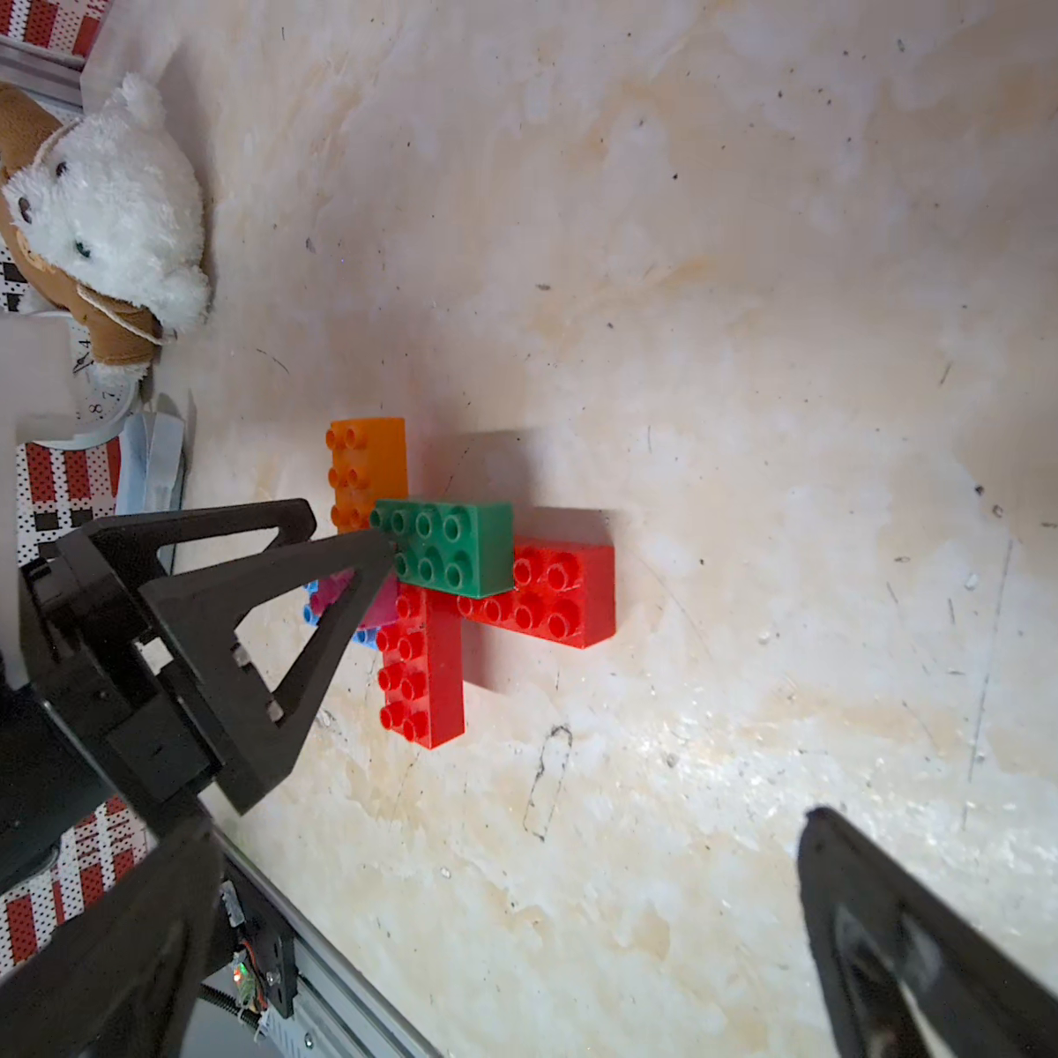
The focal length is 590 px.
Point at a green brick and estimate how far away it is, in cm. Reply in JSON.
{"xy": [453, 538], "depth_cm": 21.4}
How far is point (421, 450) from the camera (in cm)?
28.6
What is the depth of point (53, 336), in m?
0.154
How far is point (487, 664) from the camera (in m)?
0.269
